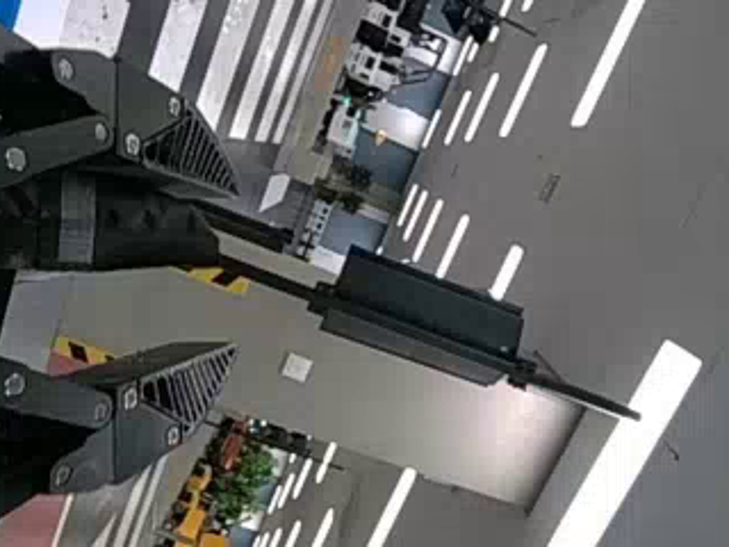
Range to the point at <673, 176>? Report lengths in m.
2.56 meters
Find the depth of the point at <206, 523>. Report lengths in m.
8.15 meters
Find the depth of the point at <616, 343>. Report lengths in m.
2.53 meters
